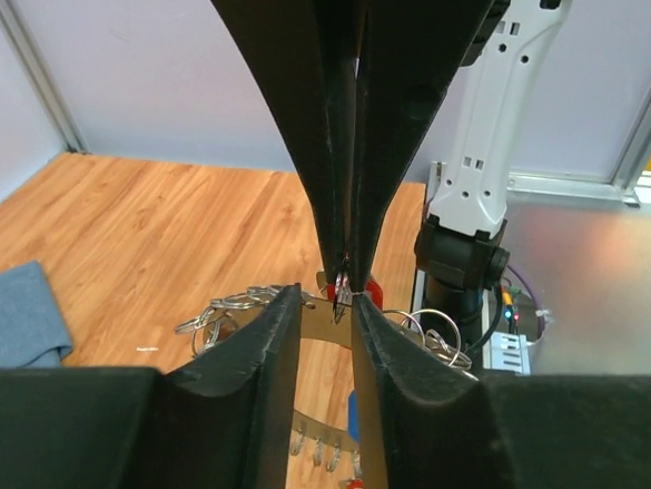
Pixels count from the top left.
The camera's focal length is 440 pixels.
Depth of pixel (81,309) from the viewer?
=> 0.558 metres
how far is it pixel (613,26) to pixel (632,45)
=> 0.038 metres
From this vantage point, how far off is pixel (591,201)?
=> 0.659 metres
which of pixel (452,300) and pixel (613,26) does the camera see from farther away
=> pixel (613,26)
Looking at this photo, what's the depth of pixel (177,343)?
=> 0.511 metres
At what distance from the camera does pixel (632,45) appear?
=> 0.557 metres
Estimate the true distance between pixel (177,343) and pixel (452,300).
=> 0.320 metres
